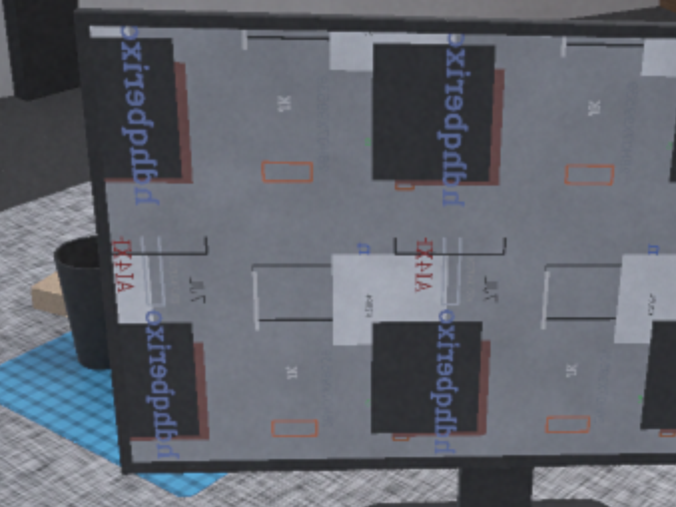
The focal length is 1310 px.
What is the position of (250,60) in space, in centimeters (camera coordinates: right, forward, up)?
(-5.3, 82.6, 11.9)

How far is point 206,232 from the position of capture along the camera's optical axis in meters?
0.88

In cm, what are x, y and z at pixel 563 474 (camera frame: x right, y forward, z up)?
(19.6, 112.7, -19.3)

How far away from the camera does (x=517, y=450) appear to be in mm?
952

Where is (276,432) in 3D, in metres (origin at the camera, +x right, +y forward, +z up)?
(-0.044, 0.946, -0.128)

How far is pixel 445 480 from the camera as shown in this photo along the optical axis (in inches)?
44.24

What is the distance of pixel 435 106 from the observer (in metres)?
0.84

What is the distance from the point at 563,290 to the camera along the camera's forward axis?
893 mm

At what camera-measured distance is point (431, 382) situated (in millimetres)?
927

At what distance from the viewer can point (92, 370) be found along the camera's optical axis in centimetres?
129.6

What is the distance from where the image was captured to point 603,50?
2.681 feet

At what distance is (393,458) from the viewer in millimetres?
956

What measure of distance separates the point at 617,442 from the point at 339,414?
0.21 m
